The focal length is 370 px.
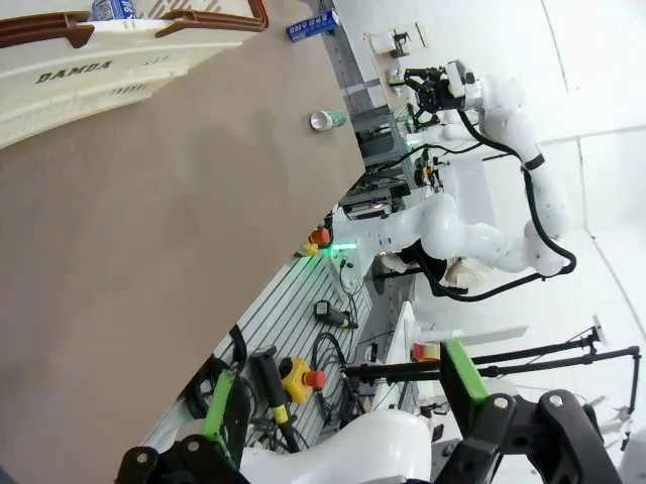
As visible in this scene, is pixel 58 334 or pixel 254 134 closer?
pixel 58 334

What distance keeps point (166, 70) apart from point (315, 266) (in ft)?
2.55

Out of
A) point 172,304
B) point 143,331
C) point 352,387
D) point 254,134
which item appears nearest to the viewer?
point 143,331

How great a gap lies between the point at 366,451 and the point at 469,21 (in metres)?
4.17

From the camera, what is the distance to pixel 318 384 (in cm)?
79.8

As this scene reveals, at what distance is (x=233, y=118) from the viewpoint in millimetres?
624

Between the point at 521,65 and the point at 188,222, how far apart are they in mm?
4045

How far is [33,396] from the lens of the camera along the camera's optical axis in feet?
0.80

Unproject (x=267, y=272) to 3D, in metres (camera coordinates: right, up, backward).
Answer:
(-0.090, -0.041, -0.668)

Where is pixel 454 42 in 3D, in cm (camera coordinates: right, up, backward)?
(149.9, 225.8, -334.5)

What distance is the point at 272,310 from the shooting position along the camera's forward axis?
2.750ft

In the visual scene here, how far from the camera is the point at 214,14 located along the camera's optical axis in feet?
0.83

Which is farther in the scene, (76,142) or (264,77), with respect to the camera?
(264,77)

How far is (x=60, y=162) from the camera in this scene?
306mm

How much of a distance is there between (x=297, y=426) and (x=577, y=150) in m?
4.06

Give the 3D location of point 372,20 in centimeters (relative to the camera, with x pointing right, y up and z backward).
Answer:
(64.2, 262.5, -358.4)

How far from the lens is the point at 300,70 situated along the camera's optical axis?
0.94 m

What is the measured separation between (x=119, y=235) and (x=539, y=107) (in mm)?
4178

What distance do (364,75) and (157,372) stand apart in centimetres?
427.0

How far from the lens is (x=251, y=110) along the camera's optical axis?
26.86 inches

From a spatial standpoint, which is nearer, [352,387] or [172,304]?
[172,304]

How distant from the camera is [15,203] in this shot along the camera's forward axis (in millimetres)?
256

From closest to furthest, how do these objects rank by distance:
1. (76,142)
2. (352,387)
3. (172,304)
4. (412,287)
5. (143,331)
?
(76,142) → (143,331) → (172,304) → (352,387) → (412,287)
